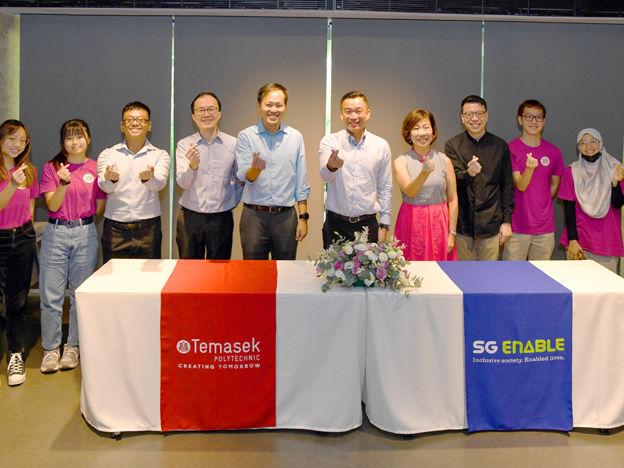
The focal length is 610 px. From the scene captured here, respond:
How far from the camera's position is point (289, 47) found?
5632mm

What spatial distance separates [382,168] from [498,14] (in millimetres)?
2052

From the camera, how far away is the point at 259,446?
3.27 meters

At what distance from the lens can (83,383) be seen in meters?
3.35

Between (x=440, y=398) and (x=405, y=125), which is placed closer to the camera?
(x=440, y=398)

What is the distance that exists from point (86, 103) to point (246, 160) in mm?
2123

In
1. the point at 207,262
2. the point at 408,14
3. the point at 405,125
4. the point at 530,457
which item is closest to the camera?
the point at 530,457

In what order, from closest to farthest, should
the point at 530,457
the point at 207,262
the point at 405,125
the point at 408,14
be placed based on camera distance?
the point at 530,457 < the point at 207,262 < the point at 405,125 < the point at 408,14

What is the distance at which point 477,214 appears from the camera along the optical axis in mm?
4753

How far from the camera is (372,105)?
5710 millimetres

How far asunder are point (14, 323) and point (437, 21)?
4.40 m

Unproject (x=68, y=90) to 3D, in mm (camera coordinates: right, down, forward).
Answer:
(-2251, -1326, 5606)

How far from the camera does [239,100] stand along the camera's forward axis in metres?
5.66

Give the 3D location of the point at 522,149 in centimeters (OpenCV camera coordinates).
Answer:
(176, -71, 510)

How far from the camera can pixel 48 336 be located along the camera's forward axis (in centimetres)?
433

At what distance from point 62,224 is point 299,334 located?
203 cm

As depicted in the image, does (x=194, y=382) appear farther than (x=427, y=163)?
No

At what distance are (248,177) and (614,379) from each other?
2.61 meters

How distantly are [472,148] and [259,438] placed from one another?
279cm

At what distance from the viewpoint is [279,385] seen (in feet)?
10.9

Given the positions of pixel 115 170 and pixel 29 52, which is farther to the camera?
pixel 29 52

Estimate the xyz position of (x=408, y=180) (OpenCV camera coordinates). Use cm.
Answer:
(72, -39, 451)

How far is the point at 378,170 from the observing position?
4577 millimetres
